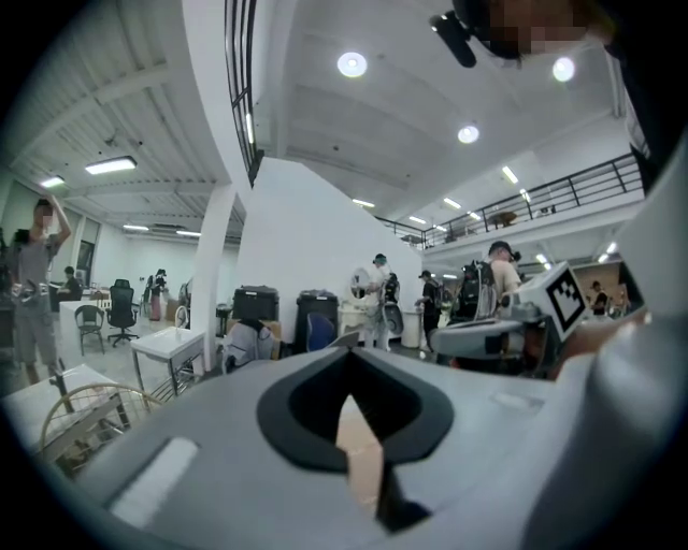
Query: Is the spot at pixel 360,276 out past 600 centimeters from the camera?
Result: No.
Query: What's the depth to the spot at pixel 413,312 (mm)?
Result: 3195 millimeters.
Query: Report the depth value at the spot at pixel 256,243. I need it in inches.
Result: 102 inches.
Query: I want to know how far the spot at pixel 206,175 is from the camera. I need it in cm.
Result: 178 centimeters.
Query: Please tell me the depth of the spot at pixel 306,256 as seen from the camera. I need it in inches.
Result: 114 inches.
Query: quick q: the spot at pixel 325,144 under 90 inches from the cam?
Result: No.
